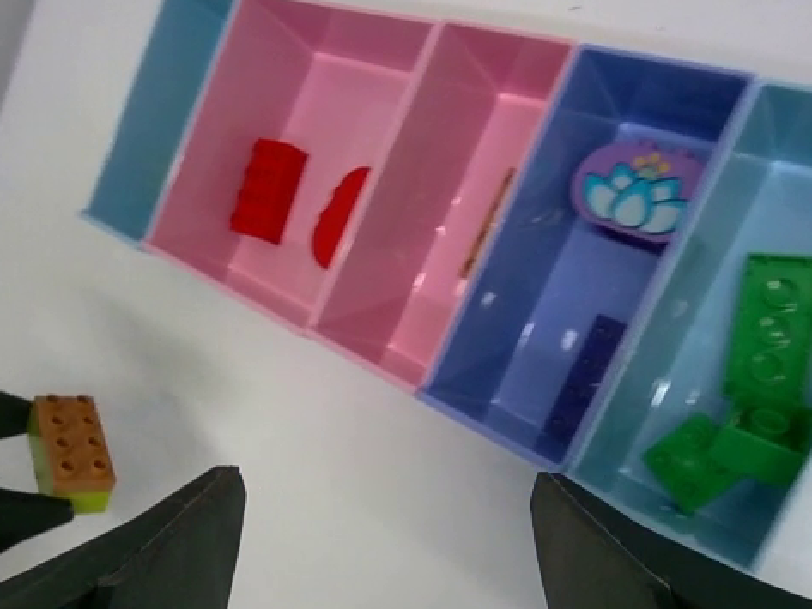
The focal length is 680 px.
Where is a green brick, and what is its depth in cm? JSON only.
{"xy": [778, 314], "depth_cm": 28.1}
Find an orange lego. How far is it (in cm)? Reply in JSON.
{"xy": [71, 460], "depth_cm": 35.0}
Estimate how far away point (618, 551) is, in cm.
9.6
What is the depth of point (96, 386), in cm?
54.3
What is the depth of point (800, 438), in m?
0.264
